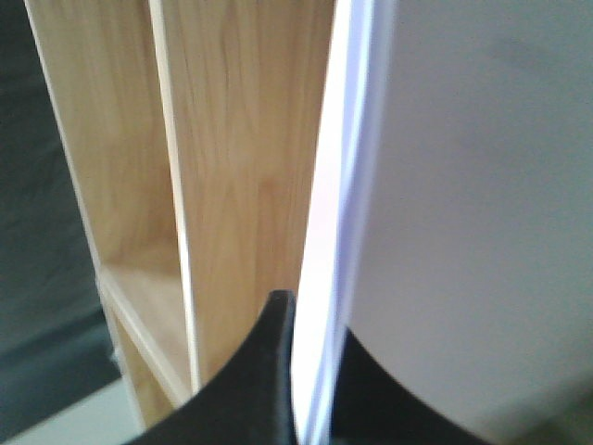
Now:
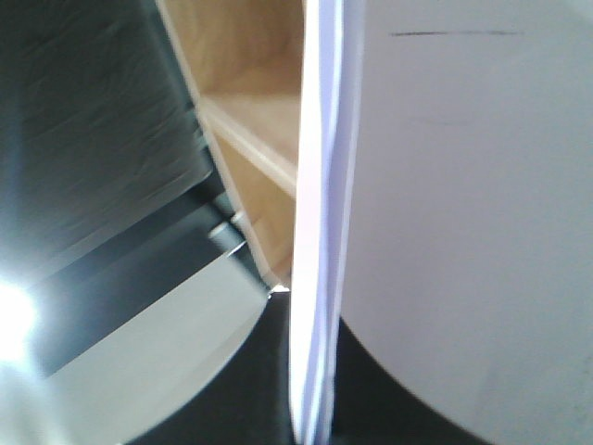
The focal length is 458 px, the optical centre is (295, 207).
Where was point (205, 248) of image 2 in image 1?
[96, 374]
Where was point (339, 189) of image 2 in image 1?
moved
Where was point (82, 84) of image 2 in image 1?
[0, 196]
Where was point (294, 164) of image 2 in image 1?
[169, 371]
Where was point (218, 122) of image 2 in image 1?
[114, 298]
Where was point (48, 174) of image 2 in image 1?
out of view
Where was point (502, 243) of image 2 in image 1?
out of view
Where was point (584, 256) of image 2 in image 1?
out of view
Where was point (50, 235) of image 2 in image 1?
out of view
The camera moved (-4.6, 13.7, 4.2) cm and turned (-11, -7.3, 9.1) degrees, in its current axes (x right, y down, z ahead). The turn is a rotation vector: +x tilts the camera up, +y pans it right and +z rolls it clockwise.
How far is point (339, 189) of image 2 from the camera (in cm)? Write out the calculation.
Same point in image 1: it moved, so can't triangulate
Estimated depth ~ 8.8 cm
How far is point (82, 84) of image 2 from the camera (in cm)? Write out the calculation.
Same point in image 1: (0, 196)
Lens distortion: small
With the camera's turn undone = (0, 196) rotated by (11, 7.3, -9.1) degrees = (68, 151)
Parallax in y = 151 - 84 = 67 px
Pixels from centre = 151 - 207 = -56 px
Depth = (focal length * move down - pixels from centre * move ahead) / parallax = (458 * 13.7 - (-56) * 4.2) / 67 = (6274.6 - (-235.2)) / 67 = 6509.8 / 67 = 97.2 cm
